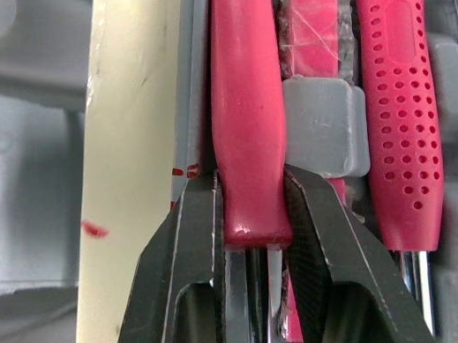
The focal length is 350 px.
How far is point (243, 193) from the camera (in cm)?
8.5
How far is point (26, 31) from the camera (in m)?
0.224
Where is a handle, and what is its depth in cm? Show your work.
Pixel: (404, 139)
Edge pixels: (366, 100), (434, 95)
Apparent size = √((434 - 366)² + (100 - 95)²) = 68 px
Physical size ≈ 2.0 cm
Distance = focal length · physical size / apparent size = 350 · 2.0 / 68 = 10.3 cm
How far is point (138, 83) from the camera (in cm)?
12.8
